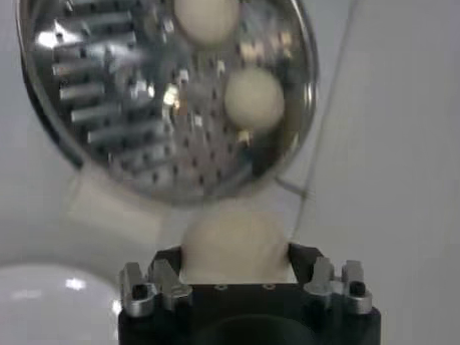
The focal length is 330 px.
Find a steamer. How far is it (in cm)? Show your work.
Pixel: (114, 97)
Endpoints: (30, 95), (316, 95)
Size in the image = 316 - 30 = 286 px
Real size ≈ 30.7 cm
Distance = focal length × real size / size in the image = 330 × 30.7 / 286 = 35.4 cm
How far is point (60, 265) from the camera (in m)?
0.429
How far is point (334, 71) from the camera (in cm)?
69.2
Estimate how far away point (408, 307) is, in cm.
41.6
